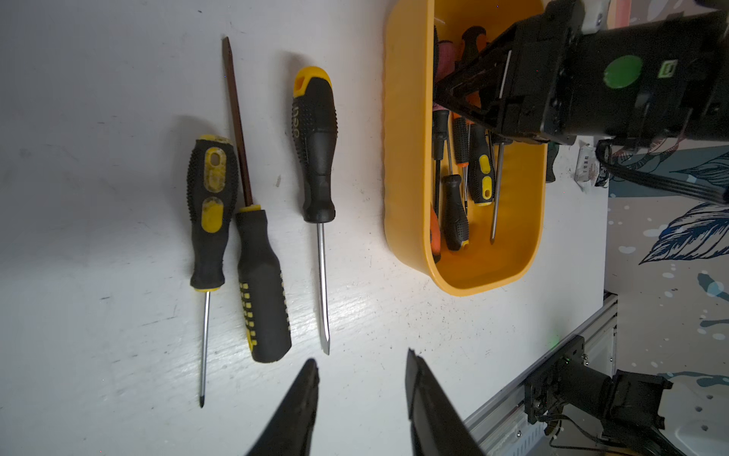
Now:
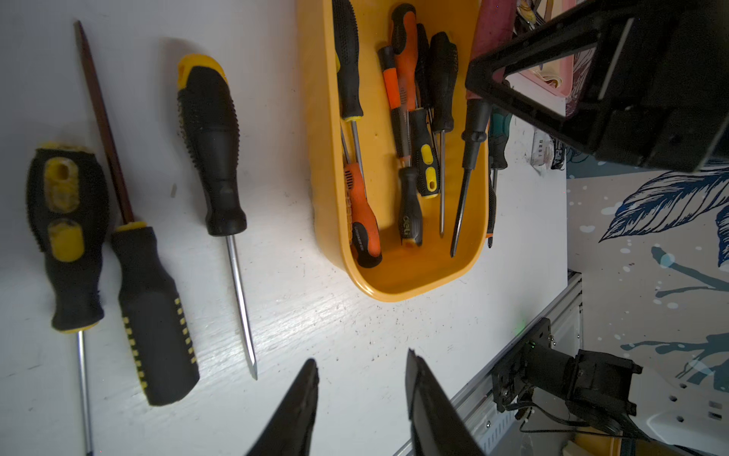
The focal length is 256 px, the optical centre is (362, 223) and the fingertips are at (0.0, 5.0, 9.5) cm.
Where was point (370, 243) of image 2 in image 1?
[432, 241]
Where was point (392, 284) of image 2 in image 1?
[455, 280]
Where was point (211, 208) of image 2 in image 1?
[310, 198]
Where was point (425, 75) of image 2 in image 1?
[488, 91]
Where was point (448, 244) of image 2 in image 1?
[499, 250]
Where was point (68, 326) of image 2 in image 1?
[203, 286]
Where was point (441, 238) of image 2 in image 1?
[491, 244]
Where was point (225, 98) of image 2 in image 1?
[330, 104]
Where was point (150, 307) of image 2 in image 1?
[264, 278]
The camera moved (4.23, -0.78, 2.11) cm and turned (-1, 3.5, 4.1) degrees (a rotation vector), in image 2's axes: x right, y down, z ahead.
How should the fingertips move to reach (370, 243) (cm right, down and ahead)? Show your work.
In image 1: (432, 241)
Lens distortion: small
Without the rotation = (432, 241) rotated by (1, -3.5, -4.1) degrees = (416, 232)
Parallax in x = 416 - 370 = 46 px
Pixels from centre = 416 - 362 = 54 px
Depth = (focal length * move right - pixels from centre * move ahead) / parallax = (256 * 4.23 - 54 * 2.11) / 46 = (1082.88 - 113.94) / 46 = 968.94 / 46 = 21.1 cm
Right of the camera: about 0.6 cm
Down from the camera: about 1.5 cm
From the fingertips = (right, down, depth) - fingertips = (0.6, 1.5, 21.1) - (0.0, 5.0, 9.5) = (0.6, -3.5, 11.6) cm
If I closed now, would that point be between the fingertips? no
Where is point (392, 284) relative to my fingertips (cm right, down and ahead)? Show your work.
In image 1: (455, 280)
Lens distortion: small
Without the rotation = (455, 280) rotated by (1, -3.5, -4.1) degrees = (441, 268)
Parallax in x = 441 - 392 = 49 px
Pixels from centre = 441 - 362 = 79 px
Depth = (focal length * move right - pixels from centre * move ahead) / parallax = (256 * 4.23 - 79 * 2.11) / 49 = (1082.88 - 166.69) / 49 = 916.19 / 49 = 18.7 cm
Right of the camera: about 2.2 cm
Down from the camera: about 4.1 cm
From the fingertips = (right, down, depth) - fingertips = (2.2, 4.1, 18.7) - (0.0, 5.0, 9.5) = (2.2, -0.9, 9.2) cm
If I closed now, would that point be between the fingertips? no
